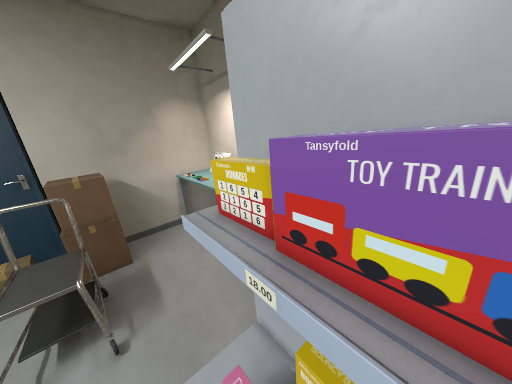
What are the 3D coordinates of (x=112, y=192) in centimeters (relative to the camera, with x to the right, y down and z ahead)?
(-180.8, 0.6, 240.7)

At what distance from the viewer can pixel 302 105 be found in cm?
34.2

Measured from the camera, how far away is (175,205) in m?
2.937

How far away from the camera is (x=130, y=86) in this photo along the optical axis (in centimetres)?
233.6

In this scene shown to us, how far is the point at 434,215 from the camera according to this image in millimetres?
140

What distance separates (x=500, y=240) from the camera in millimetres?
119

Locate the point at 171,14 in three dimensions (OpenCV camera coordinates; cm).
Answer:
(-100.5, -211.2, 227.3)

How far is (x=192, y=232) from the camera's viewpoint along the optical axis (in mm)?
425

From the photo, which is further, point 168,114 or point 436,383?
point 168,114

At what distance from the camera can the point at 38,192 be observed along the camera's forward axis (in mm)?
1998

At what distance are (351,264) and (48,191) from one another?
2368mm

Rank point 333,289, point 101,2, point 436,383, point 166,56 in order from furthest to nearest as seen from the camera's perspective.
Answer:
point 166,56
point 101,2
point 333,289
point 436,383

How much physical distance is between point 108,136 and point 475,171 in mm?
2957

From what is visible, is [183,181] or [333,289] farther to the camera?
[183,181]

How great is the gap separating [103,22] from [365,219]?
321.4 centimetres

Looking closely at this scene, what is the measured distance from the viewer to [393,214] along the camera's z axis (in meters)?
0.161

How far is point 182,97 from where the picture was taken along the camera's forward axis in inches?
107.54

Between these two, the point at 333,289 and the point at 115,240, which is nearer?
the point at 333,289

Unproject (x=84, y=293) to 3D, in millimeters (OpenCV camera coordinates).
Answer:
(-1041, 616, 1159)

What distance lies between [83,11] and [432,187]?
10.673ft

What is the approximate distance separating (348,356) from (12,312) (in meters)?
1.673

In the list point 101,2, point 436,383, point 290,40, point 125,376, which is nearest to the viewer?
point 436,383

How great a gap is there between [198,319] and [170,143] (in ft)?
7.391
